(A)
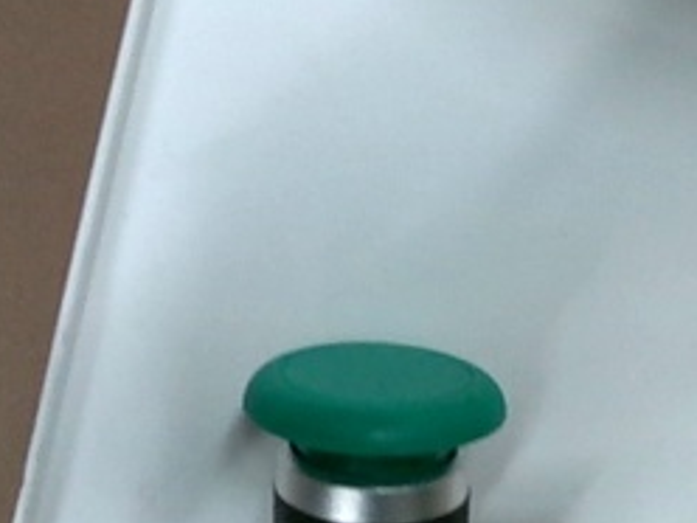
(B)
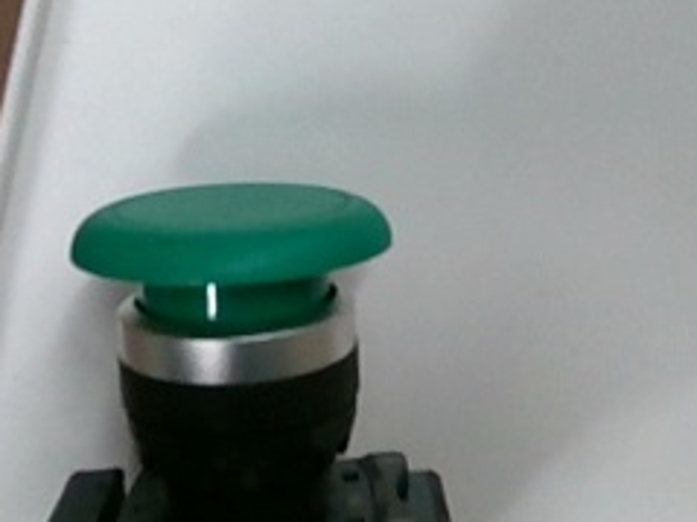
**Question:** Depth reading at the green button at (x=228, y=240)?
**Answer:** Approximately 12.7 cm.

